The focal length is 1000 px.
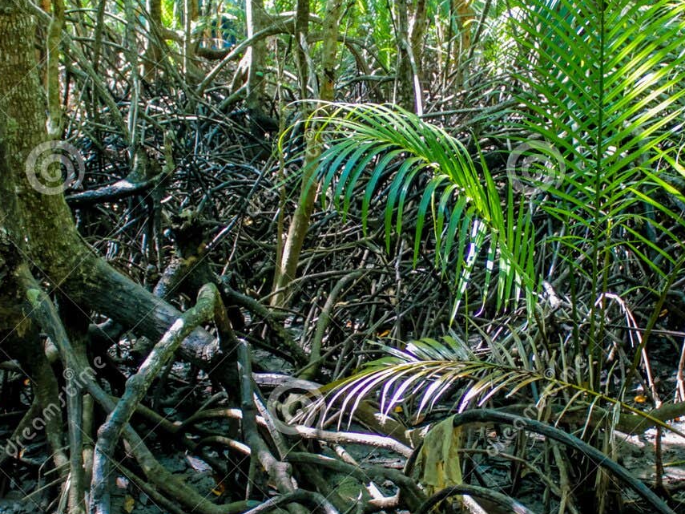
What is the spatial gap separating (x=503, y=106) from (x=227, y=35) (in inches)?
374

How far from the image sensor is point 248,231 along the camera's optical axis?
14.2ft

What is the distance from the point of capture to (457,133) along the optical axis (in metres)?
4.06

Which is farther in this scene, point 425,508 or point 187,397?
point 187,397

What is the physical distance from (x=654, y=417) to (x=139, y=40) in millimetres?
4472

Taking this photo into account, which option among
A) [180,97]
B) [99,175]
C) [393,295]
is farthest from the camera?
[180,97]

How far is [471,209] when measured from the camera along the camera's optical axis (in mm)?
2247

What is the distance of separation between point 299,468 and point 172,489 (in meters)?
0.28

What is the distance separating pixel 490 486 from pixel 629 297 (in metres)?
0.92

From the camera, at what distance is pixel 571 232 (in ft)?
8.64

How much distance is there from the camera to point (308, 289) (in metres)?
3.86

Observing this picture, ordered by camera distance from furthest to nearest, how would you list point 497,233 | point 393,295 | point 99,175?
point 99,175 > point 393,295 > point 497,233

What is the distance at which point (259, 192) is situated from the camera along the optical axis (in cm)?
446

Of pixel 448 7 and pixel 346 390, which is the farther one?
pixel 448 7

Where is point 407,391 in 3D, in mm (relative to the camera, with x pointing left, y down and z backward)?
(-202, 419, -3100)

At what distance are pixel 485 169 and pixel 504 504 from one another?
28.8 inches

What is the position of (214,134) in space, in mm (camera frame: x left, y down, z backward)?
(621, -595, -5002)

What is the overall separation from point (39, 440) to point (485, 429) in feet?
4.07

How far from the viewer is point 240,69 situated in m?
5.59

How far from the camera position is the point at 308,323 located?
347 cm

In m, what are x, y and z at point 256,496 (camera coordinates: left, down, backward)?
(0.20, 0.55, -2.29)

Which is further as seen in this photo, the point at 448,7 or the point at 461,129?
the point at 448,7

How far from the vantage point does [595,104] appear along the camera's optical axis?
7.01ft
